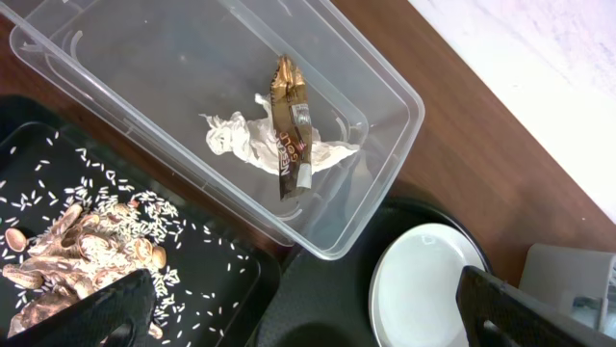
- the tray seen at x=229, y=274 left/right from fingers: 0.079 meters left
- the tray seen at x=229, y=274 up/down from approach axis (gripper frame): 0.155 meters down
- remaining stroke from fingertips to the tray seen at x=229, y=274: 0.165 meters
